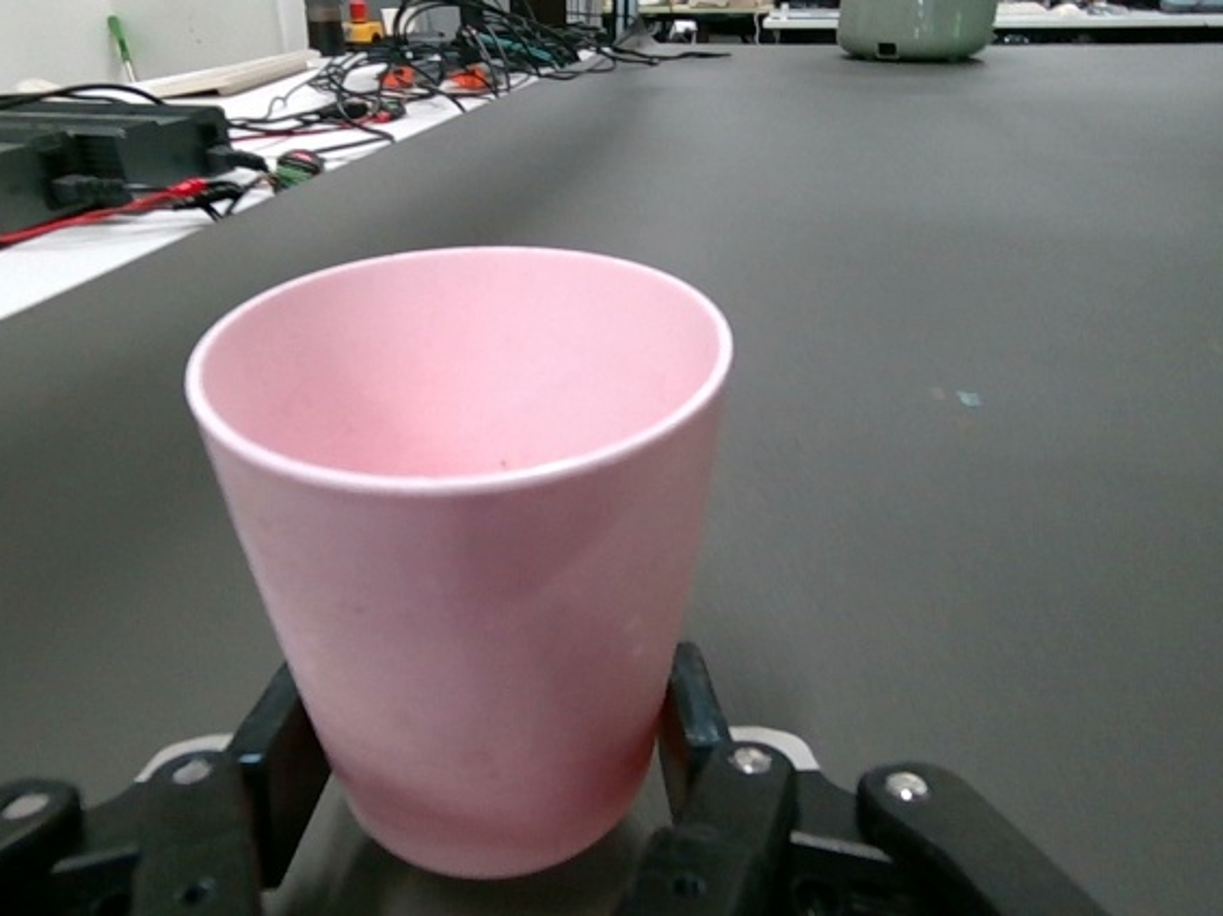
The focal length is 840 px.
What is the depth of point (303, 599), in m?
0.099
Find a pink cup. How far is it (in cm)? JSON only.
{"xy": [461, 441], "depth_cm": 15.3}
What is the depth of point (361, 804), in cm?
12.9
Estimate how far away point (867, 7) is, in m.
1.329
